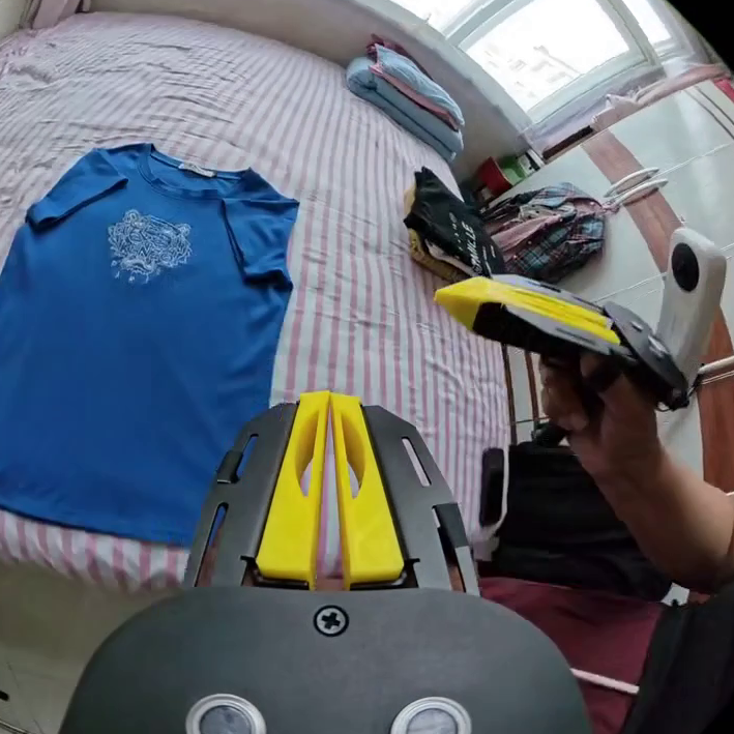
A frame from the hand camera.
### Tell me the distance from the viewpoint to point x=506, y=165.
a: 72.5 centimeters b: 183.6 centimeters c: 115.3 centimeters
b

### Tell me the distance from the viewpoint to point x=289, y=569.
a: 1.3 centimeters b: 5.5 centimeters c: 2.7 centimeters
b

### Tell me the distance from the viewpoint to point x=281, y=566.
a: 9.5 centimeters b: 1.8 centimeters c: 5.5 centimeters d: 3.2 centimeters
c

